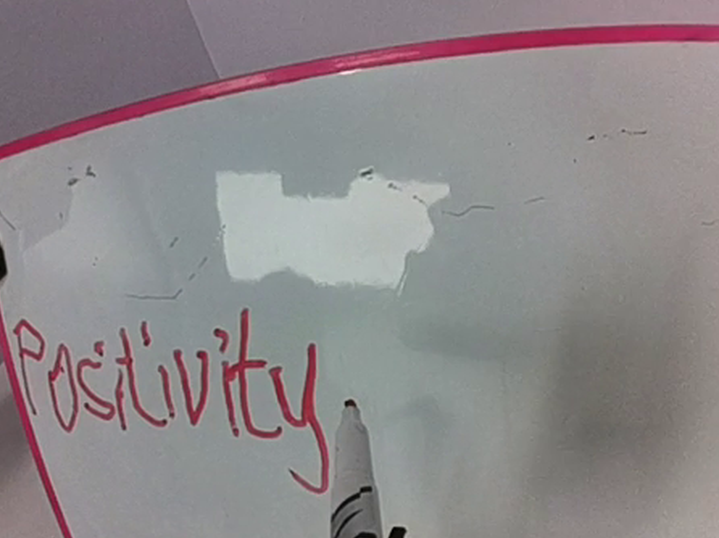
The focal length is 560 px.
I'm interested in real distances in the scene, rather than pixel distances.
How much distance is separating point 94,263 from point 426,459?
153mm

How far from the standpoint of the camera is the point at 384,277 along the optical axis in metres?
0.186

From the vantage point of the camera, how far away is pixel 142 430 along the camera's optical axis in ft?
0.723

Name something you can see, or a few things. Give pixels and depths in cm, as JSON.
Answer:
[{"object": "marker", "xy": [353, 495], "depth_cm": 10.4}, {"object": "whiteboard", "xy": [626, 305], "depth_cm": 16.9}]

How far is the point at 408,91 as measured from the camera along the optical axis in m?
0.173

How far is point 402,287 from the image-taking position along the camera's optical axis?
7.29 inches

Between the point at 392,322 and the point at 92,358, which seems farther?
the point at 92,358

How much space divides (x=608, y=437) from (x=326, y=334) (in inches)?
4.24

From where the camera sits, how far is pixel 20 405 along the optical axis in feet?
0.777

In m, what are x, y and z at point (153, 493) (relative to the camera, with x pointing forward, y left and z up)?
(0.226, 0.093, -0.101)

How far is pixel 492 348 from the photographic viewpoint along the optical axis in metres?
0.182

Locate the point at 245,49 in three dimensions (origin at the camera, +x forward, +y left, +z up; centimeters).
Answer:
(74.8, 16.3, 31.7)

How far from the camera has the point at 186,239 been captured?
19.9 cm

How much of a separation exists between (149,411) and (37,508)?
307mm

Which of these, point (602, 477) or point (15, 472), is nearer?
point (602, 477)

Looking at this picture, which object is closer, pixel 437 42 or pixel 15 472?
pixel 437 42

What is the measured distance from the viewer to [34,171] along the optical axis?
21.0cm

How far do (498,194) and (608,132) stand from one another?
41mm
